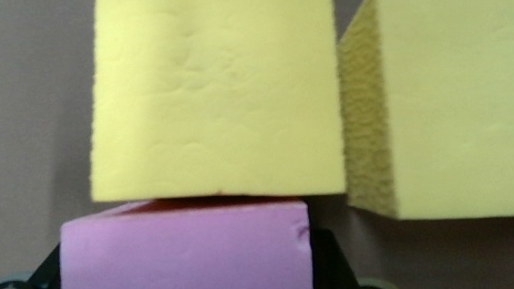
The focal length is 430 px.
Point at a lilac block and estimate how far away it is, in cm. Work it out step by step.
Position in the image: (206, 275)
Endpoints: (62, 277), (311, 277)
Size in the image = 311 - 62 = 249 px
Actual size ≈ 6.2 cm
Distance = focal length × actual size / size in the image = 430 × 6.2 / 249 = 10.7 cm
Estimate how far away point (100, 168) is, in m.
0.106
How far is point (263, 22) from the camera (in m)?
0.110
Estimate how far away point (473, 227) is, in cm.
15.2
